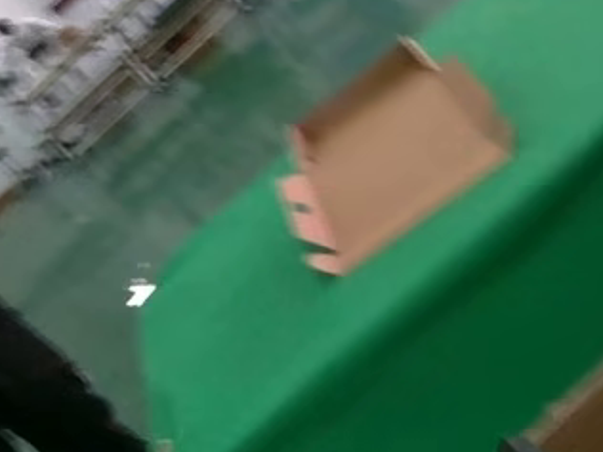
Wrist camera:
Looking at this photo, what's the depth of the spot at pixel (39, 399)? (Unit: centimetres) 149.4 centimetres
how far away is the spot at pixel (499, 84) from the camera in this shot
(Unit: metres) 0.999 metres
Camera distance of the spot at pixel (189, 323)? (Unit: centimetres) 109.6 centimetres
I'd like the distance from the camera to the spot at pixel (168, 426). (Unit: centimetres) 92.9 centimetres
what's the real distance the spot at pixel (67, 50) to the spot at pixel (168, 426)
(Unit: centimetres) 592.2 centimetres
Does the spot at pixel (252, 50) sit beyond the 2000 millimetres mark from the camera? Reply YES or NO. YES
